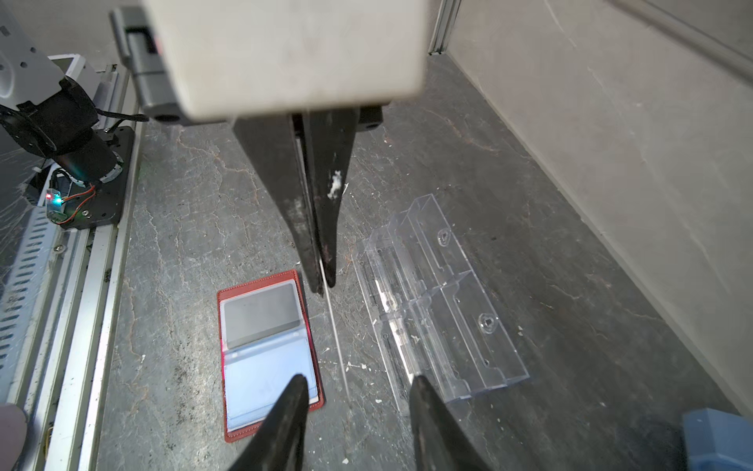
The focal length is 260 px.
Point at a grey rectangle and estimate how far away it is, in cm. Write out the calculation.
Position in the image: (262, 313)
Opposite edges: (225, 325), (298, 302)
Size in the image = √((298 - 225)² + (325 - 302)²) = 77 px
True size ≈ 9.0 cm
Depth = focal length × true size / size in the image = 260 × 9.0 / 77 = 30.4 cm
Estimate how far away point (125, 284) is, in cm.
34.9
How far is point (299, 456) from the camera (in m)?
0.061
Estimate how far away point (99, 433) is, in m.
0.273
